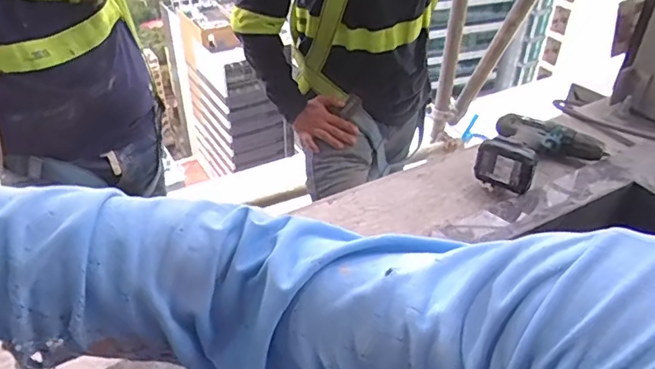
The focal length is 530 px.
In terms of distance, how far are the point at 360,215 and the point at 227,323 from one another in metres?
0.475

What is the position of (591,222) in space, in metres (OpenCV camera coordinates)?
(0.383, 0.055, 0.769)

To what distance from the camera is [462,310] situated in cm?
24.0

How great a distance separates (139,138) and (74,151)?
0.137 meters

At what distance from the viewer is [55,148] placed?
1020mm

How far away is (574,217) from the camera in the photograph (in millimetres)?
771

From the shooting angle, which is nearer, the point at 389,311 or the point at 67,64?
the point at 389,311

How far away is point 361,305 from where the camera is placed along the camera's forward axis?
10.20 inches

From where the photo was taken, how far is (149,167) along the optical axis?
117.2 cm

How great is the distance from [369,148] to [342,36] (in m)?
0.258

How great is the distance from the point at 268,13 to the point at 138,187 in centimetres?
45.9

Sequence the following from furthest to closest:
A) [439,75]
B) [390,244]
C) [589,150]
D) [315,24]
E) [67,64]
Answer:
[439,75] → [315,24] → [67,64] → [589,150] → [390,244]

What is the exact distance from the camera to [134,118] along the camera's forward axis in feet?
3.700

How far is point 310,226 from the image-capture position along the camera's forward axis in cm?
32.1

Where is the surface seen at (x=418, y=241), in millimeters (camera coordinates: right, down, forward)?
(51, 32, 296)

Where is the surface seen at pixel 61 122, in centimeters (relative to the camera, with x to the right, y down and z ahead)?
(-50.1, -11.6, 99.9)

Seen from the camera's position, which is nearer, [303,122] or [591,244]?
[591,244]

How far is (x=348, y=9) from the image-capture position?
1095 millimetres

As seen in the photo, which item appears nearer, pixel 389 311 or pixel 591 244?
pixel 591 244

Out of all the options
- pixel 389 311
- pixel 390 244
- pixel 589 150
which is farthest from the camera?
pixel 589 150

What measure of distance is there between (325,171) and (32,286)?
3.090 feet

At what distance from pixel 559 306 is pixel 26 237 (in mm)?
250

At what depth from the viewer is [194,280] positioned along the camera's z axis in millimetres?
290
